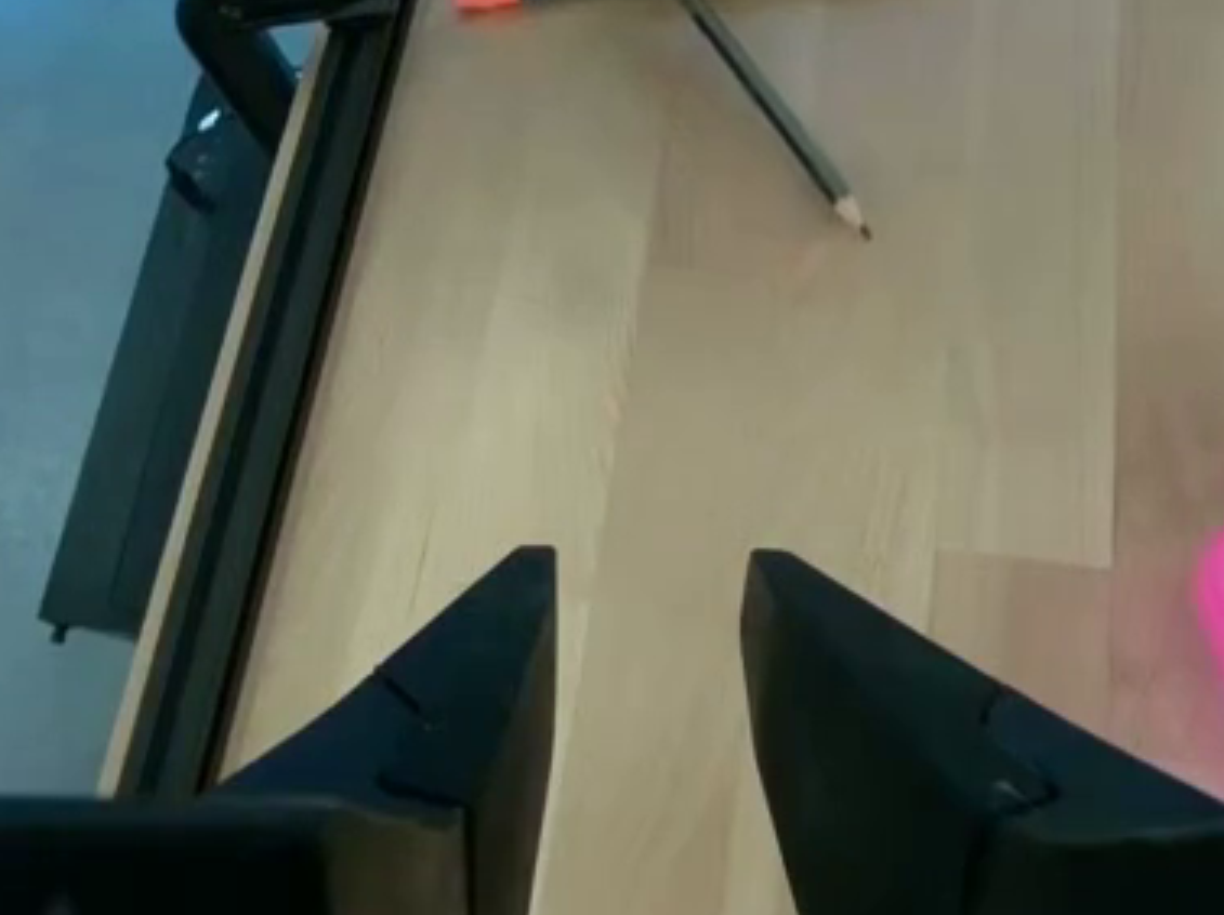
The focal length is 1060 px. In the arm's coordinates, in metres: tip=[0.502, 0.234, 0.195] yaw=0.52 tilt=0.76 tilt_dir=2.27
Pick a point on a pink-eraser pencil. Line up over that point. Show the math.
Pink-eraser pencil: pixel (758, 92)
Spot straight below the gripper: (716, 760)
Error right in the image ≈ 0.025 m
Error up in the image ≈ 0.206 m
Image right, in the arm's axes = (cos(yaw), sin(yaw)) = (cos(0.52), sin(0.52)) = (0.868, 0.497)
Image up, in the arm's axes = (-sin(yaw), cos(yaw)) = (-0.497, 0.868)
Move = error right × image right + error up × image up = 0.025 × (0.868, 0.497) + 0.206 × (-0.497, 0.868) = (-0.081, 0.191) m
New position = tip + move = (0.502, 0.234) + (-0.081, 0.191) = (0.421, 0.425) m
Distance to move = √((-0.081)² + 0.191²) = 0.207 m
Lined up before moving (within 0.02 m)? 0.207 ≥ 0.02, so no
